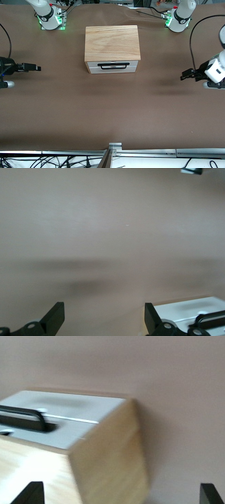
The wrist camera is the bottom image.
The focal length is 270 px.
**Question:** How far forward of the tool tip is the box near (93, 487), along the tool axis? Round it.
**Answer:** 28 cm.

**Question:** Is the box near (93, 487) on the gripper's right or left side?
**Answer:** Left.

